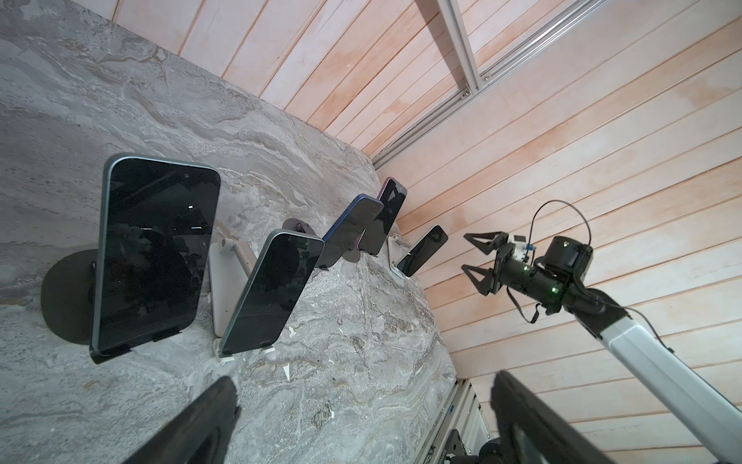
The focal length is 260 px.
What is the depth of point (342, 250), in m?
0.448
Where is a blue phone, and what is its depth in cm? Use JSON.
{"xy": [364, 208], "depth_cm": 38.5}
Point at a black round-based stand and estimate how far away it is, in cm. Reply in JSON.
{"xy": [68, 284], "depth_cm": 21.8}
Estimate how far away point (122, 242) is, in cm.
17.4
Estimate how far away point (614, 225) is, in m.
0.630
